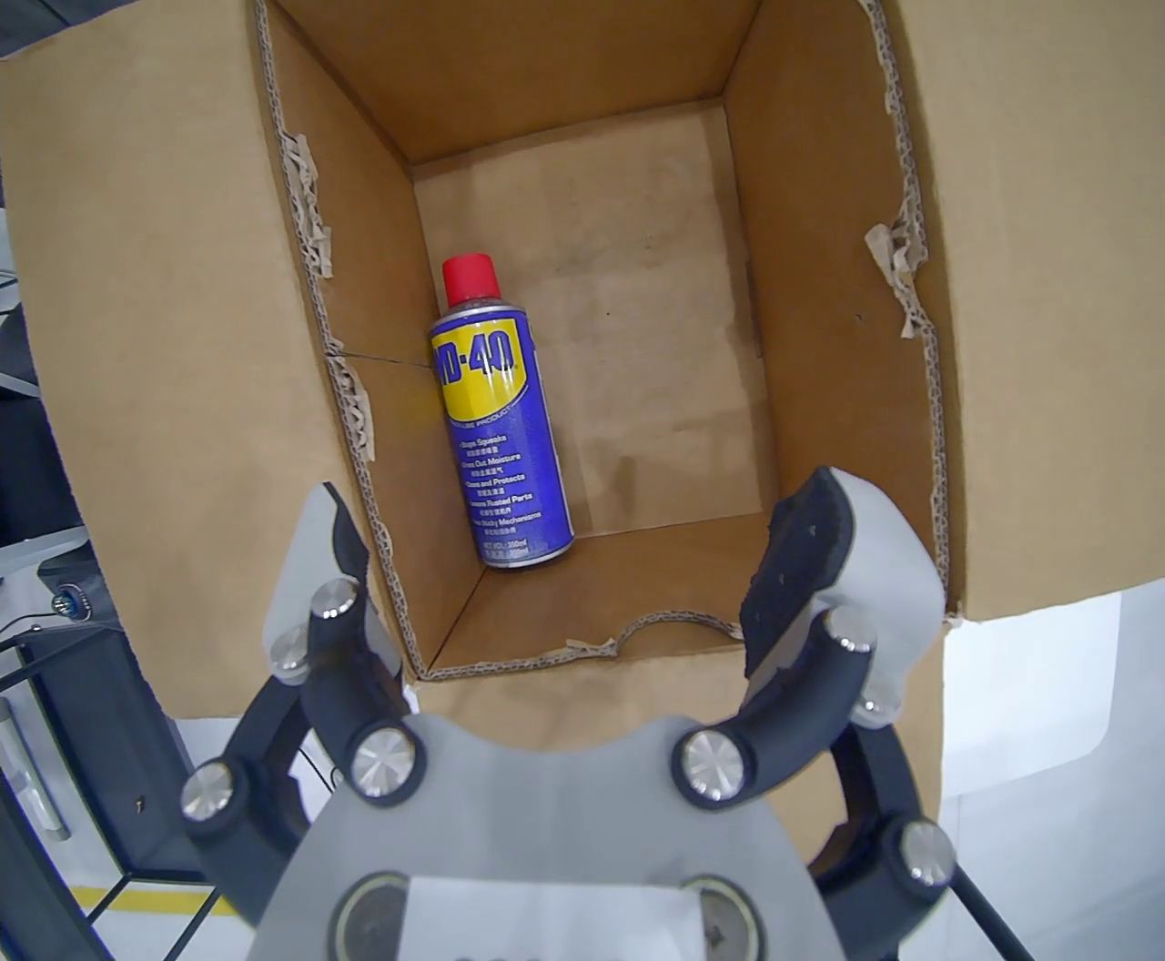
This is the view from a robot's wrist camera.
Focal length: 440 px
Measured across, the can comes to 6 centimeters.
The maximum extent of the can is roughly 19 centimeters.
